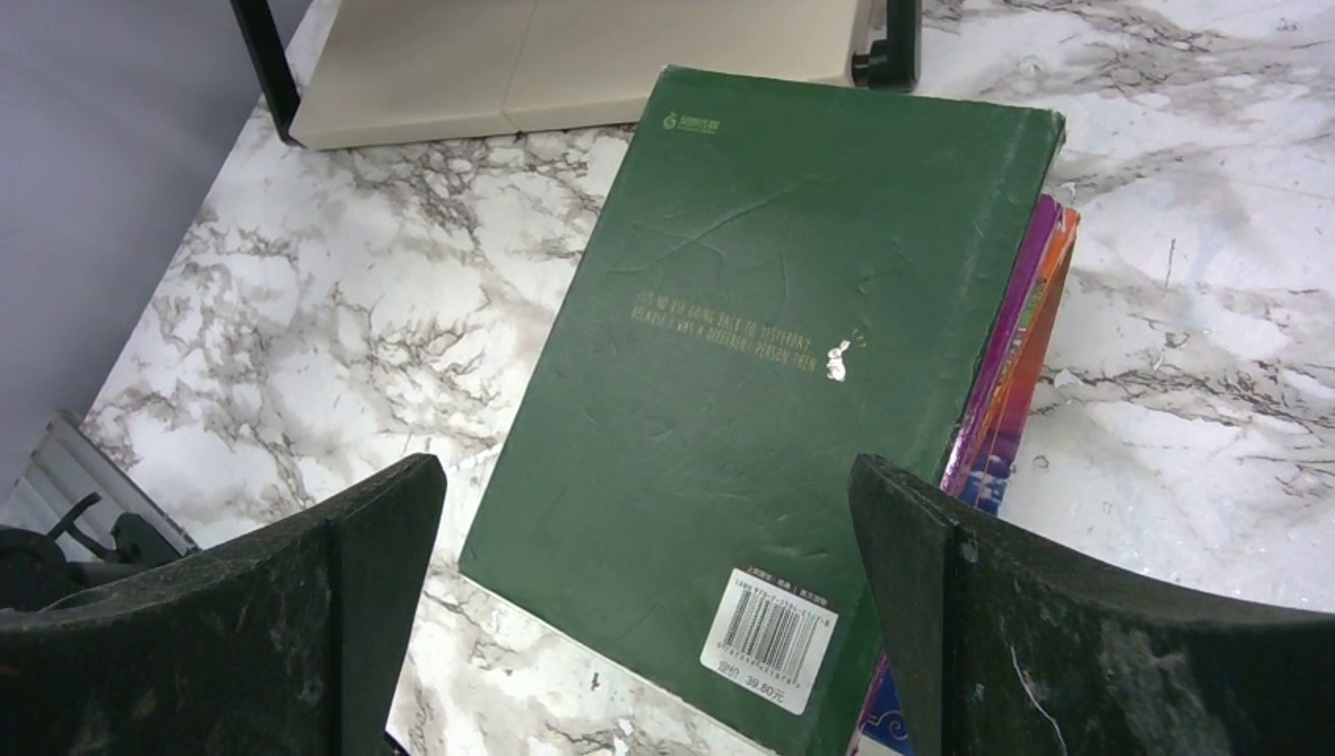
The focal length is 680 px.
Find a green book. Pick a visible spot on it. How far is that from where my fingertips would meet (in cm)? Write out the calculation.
Where the fingertips would meet: pixel (641, 467), depth ≈ 14.9 cm
Green book: pixel (767, 345), depth ≈ 23.1 cm
Ahead = object depth - fingertip depth = 23.1 - 14.9 = 8.2 cm
Right of the fingertips ≈ 3.9 cm
Down from the fingertips ≈ -3.1 cm
Straight-line distance = √(ahead² + right² + down²) = √(8.2² + 3.9² + (-3.1)²) = 9.6 cm
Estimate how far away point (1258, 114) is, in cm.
28.4
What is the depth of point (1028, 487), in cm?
28.2
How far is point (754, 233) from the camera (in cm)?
24.3
